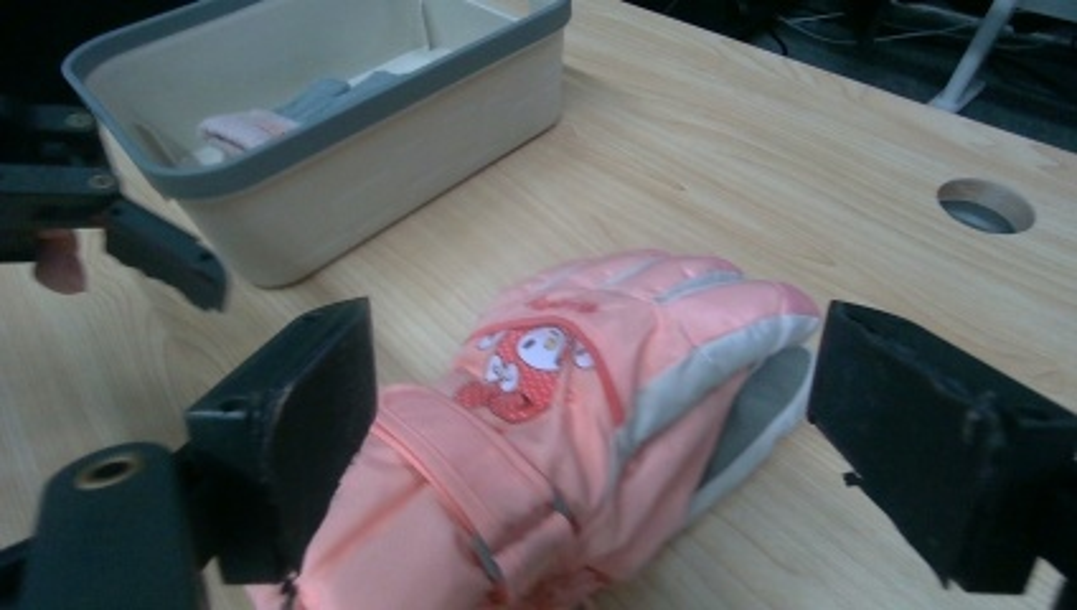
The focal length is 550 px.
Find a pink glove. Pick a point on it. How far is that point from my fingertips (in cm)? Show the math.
Where the fingertips would meet: at (581, 336), depth ≈ 11.2 cm
Pink glove: at (537, 468), depth ≈ 14.5 cm
Ahead = object depth - fingertip depth = 14.5 - 11.2 = 3.3 cm
Right of the fingertips ≈ -0.9 cm
Down from the fingertips ≈ 3.7 cm
Distance = √(ahead² + right² + down²) = √(3.3² + (-0.9)² + 3.7²) = 5.0 cm
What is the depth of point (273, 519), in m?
0.07
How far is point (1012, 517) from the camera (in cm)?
6.2
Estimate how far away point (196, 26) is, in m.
0.36
